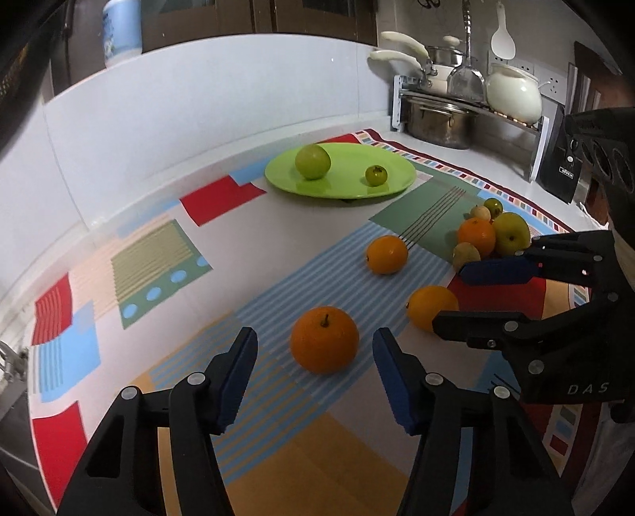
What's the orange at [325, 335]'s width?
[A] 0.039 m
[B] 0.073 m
[A]

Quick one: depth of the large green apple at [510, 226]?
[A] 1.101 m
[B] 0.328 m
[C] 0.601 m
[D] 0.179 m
[D]

